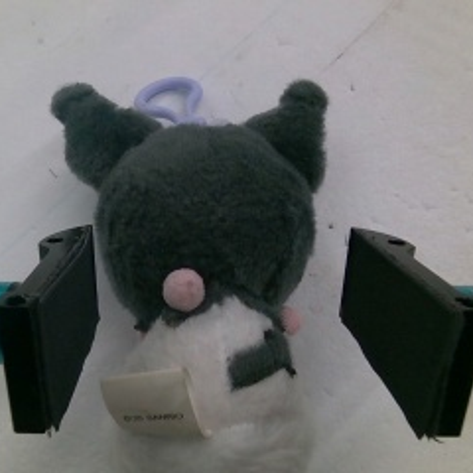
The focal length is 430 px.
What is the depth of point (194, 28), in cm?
19.2
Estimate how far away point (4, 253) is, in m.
0.161
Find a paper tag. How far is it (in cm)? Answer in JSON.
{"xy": [148, 403], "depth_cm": 8.3}
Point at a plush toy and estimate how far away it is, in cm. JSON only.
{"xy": [205, 188], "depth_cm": 10.7}
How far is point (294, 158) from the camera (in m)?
0.132
